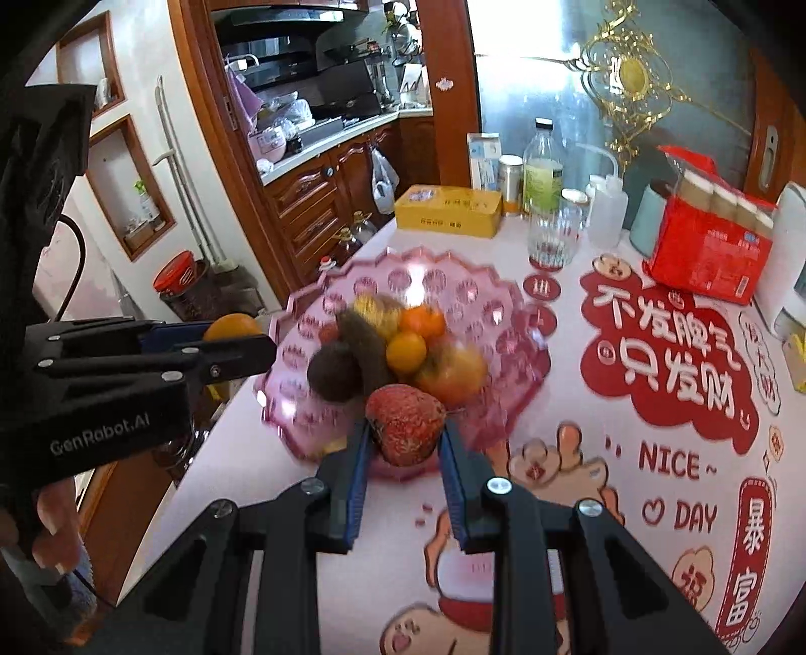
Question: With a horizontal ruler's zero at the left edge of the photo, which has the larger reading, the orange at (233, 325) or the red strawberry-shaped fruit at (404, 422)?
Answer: the red strawberry-shaped fruit

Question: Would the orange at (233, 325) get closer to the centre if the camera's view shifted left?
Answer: yes

